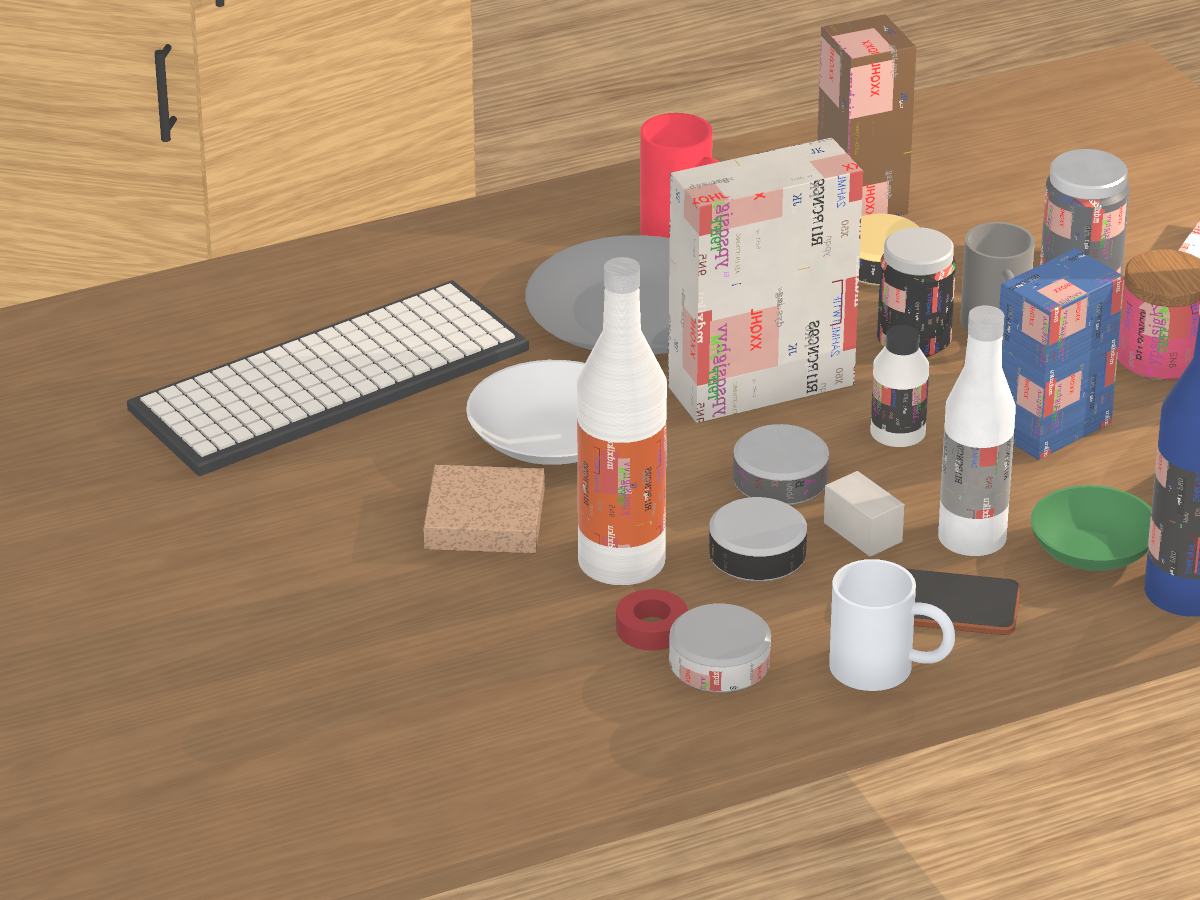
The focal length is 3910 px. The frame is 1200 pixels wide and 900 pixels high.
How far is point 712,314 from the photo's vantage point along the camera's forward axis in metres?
3.52

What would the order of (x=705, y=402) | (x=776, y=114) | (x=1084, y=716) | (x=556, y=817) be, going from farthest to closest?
(x=776, y=114) > (x=1084, y=716) > (x=705, y=402) > (x=556, y=817)

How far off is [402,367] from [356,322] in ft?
0.29

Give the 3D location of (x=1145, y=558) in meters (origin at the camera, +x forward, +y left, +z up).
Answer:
(3.412, -0.476, -0.095)

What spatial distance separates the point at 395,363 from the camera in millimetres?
3636

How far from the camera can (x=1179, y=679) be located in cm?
451.7

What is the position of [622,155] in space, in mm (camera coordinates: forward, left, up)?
(5491, -32, 413)

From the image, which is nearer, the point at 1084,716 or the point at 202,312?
the point at 202,312

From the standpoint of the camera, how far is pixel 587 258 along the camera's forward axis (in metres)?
3.79

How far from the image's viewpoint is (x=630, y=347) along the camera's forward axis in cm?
326.7

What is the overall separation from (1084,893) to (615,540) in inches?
42.30

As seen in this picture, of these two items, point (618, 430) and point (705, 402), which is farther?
point (705, 402)

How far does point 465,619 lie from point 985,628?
17.42 inches

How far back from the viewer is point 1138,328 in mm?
3613

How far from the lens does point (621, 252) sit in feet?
12.46

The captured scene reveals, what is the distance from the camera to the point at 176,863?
3084 mm

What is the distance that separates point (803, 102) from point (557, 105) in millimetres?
353

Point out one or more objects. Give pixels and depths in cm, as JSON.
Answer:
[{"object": "box", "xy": [870, 105], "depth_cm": 379.3}]
